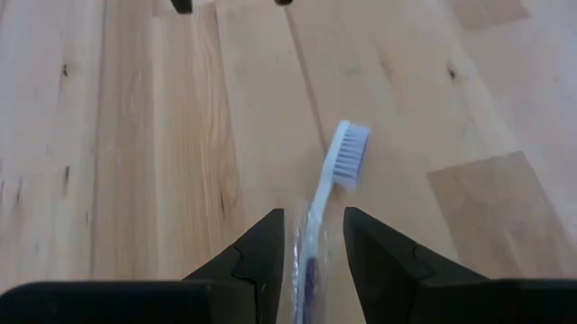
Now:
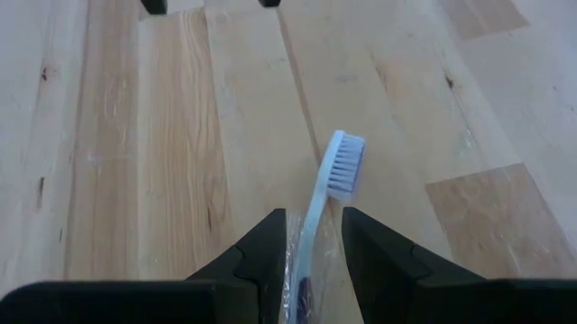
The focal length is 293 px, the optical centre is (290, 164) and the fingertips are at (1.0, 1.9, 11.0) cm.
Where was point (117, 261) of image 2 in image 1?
[139, 245]
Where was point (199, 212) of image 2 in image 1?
[213, 198]
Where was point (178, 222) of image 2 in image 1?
[194, 208]
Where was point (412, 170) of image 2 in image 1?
[415, 158]
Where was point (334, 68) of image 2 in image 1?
[342, 62]
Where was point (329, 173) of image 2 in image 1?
[335, 160]
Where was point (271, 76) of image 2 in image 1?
[280, 70]
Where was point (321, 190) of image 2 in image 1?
[327, 177]
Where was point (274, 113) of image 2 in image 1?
[282, 105]
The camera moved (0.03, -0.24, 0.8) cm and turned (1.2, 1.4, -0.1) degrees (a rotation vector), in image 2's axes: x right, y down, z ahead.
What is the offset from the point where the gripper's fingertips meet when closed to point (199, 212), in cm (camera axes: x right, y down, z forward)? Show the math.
In image 1: (213, 198)
Lens distortion: small
Without the rotation = (213, 198) rotated by (-1.2, -1.4, 0.1) degrees = (205, 204)
Parallax in y = 204 - 212 = -8 px, too small to triangulate
Depth by eye ≈ 13.3 cm
Right of the camera = (x - centre x) × depth / focal length = (199 - 290) × 13.3 / 293 = -4.1 cm
Down from the camera = (y - centre y) × depth / focal length = (212 - 164) × 13.3 / 293 = 2.2 cm
Offset = (right, down, depth) - fingertips = (-4.1, 2.2, 13.3) - (1.0, 1.9, 11.0) = (-5.1, 0.3, 2.3) cm
Would the fingertips close on that exact spot? no
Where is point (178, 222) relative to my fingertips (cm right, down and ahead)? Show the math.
In image 1: (194, 208)
Lens distortion: small
Without the rotation = (194, 208) rotated by (-1.2, -1.4, 0.1) degrees = (186, 215)
Parallax in x = 186 - 178 = 8 px, too small to triangulate
Depth by eye ≈ 13.2 cm
Right of the camera = (x - centre x) × depth / focal length = (178 - 290) × 13.2 / 293 = -5.0 cm
Down from the camera = (y - centre y) × depth / focal length = (222 - 164) × 13.2 / 293 = 2.6 cm
Offset = (right, down, depth) - fingertips = (-5.0, 2.6, 13.2) - (1.0, 1.9, 11.0) = (-6.0, 0.7, 2.2) cm
Would the fingertips close on that exact spot? no
